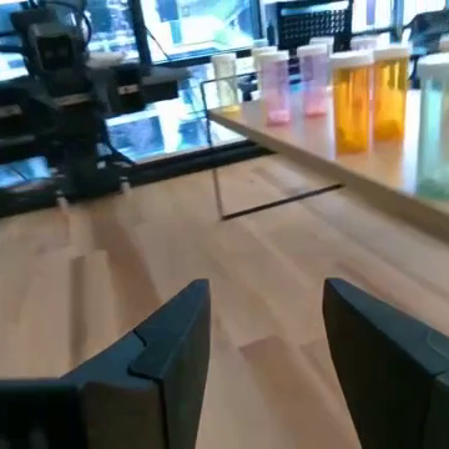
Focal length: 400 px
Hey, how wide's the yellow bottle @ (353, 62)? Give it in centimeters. around 2.2cm
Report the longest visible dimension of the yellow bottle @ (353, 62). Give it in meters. around 0.061m
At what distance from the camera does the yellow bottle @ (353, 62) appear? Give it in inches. around 9.4in
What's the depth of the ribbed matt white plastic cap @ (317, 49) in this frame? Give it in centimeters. around 35.0cm
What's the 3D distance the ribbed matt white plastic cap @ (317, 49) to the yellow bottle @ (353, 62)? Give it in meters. around 0.125m
